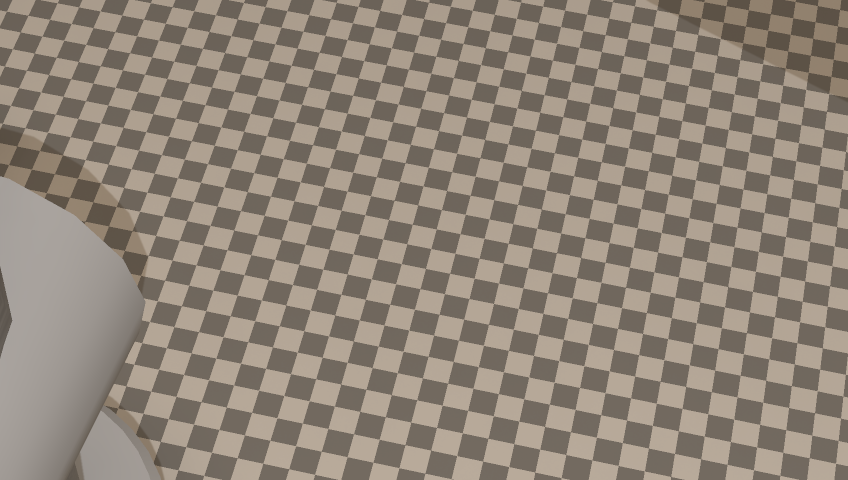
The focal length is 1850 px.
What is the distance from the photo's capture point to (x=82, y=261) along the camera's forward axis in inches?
23.60

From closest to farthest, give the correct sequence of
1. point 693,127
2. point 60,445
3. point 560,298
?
point 60,445
point 560,298
point 693,127

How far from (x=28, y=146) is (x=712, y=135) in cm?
31.2

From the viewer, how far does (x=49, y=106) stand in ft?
2.794

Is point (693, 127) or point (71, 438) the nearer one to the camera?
point (71, 438)

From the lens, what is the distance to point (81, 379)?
1.961ft

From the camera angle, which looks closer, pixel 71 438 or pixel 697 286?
pixel 71 438

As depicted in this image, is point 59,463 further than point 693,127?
No

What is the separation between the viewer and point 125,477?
27.77 inches

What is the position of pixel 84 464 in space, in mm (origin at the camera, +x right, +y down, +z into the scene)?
(-130, 86, 708)

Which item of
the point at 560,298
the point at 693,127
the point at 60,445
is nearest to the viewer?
the point at 60,445

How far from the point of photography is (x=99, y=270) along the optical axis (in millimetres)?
604

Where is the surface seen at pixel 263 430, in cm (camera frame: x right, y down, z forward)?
(-6.6, 7.8, 75.8)

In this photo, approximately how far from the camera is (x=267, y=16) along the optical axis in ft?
2.907

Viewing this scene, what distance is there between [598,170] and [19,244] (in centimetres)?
32.7

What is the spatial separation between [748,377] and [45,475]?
32.1cm

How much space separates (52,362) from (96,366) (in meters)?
0.024

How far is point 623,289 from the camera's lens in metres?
0.802

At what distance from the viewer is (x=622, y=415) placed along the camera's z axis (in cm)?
76.6

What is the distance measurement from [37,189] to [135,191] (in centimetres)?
4.4

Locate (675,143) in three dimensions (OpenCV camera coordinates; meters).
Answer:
(0.115, -0.044, 0.848)

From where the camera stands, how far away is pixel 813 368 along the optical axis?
78.1 centimetres

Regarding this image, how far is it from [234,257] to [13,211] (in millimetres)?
221
